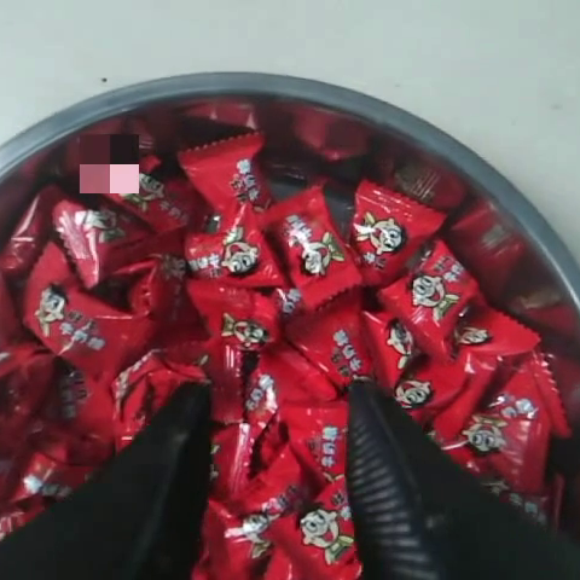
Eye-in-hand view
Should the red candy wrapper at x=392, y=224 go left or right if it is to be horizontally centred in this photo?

Left

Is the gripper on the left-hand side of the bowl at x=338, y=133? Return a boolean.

True

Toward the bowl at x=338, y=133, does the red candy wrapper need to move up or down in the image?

Up

